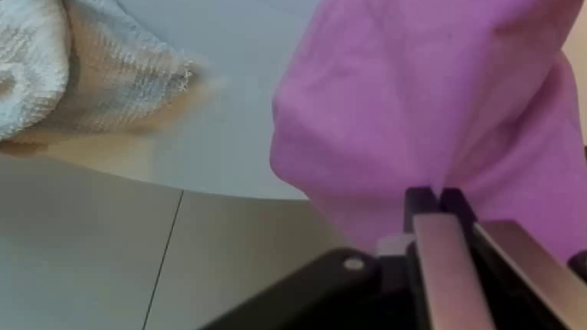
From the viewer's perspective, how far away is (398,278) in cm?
12.3

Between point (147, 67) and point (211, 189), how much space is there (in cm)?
14.0

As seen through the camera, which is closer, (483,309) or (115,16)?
(483,309)

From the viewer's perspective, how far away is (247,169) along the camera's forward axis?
49.1 centimetres

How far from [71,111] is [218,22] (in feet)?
0.439

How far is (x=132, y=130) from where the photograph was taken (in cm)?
46.3

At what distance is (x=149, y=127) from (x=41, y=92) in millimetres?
101

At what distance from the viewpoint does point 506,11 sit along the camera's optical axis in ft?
0.482

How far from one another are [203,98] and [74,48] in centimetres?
9.6

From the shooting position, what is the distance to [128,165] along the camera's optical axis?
19.57 inches

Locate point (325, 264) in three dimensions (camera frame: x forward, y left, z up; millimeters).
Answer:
(118, -7, -21)

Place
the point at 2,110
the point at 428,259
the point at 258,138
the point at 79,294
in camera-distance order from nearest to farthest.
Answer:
the point at 428,259
the point at 2,110
the point at 258,138
the point at 79,294

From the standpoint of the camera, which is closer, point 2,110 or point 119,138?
point 2,110

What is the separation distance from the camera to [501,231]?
0.429ft

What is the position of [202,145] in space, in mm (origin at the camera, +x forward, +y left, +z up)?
(476, 75, 17)

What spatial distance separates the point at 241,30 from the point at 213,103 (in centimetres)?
7.1

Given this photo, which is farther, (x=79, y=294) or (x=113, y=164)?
(x=79, y=294)

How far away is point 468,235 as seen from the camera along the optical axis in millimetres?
137

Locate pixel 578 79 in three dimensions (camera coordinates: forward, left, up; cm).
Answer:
(40.1, -21.1, 6.3)

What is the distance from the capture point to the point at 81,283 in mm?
772

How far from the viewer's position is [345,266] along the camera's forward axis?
11.6 cm

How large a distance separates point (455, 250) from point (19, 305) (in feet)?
2.295

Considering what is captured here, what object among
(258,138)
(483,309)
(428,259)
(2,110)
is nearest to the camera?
(483,309)
